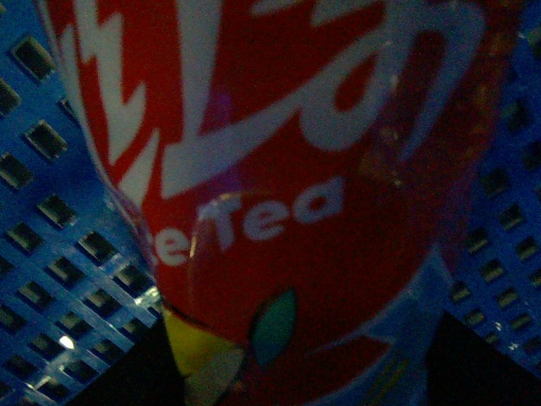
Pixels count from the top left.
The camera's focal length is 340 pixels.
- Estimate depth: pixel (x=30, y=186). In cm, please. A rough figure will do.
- The z-distance from the camera to pixel (x=30, y=186) is 9 cm.
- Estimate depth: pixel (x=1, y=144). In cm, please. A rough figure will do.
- The z-distance from the camera to pixel (x=1, y=144) is 9 cm.
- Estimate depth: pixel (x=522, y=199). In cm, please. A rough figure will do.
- The z-distance from the camera to pixel (x=522, y=199) is 11 cm.
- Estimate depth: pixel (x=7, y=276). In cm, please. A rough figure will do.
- The z-distance from the camera to pixel (x=7, y=276) is 10 cm.
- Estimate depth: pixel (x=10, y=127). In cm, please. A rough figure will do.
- The z-distance from the camera to pixel (x=10, y=127) is 9 cm.
